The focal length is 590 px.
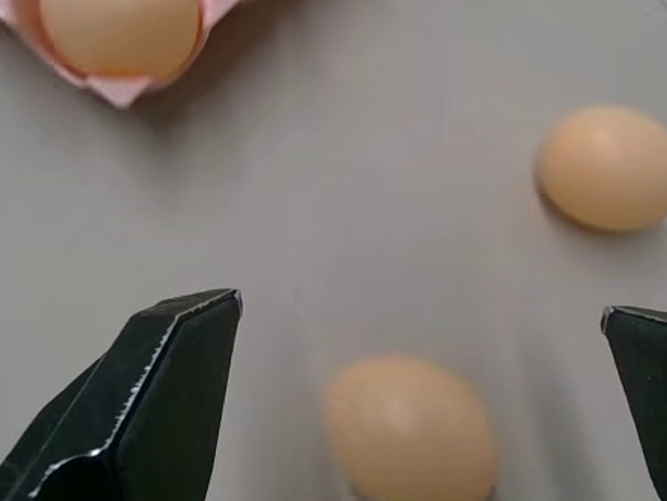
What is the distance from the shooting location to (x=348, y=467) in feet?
0.45

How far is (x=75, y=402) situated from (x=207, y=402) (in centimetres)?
2.3

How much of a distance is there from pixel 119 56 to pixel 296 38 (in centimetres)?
6.6

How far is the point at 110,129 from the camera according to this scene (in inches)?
7.37

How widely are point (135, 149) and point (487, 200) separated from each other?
0.368ft

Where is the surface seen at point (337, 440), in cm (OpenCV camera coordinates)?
(0.1, 4.5, 14.0)

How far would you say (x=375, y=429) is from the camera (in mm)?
132

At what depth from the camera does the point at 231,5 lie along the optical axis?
18.0cm

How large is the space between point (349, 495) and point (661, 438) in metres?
0.09

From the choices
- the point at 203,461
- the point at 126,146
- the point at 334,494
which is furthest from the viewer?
the point at 126,146

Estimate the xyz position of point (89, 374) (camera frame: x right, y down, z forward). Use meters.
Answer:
(-0.027, 0.014, 0.067)

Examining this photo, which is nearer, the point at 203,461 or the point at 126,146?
the point at 203,461

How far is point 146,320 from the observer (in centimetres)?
7.5

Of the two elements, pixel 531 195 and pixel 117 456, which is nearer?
pixel 117 456

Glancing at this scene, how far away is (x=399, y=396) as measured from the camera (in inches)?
5.27

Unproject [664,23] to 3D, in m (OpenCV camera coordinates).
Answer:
(0.144, -0.099, 0.250)

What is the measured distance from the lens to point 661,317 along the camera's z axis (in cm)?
8.5

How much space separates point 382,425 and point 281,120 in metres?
0.11

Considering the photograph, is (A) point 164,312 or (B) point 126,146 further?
(B) point 126,146

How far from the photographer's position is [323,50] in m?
0.21

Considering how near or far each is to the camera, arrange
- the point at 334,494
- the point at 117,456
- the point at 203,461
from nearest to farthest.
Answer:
the point at 117,456
the point at 203,461
the point at 334,494

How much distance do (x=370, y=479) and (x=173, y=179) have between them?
10.5 centimetres

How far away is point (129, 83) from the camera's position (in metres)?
0.17
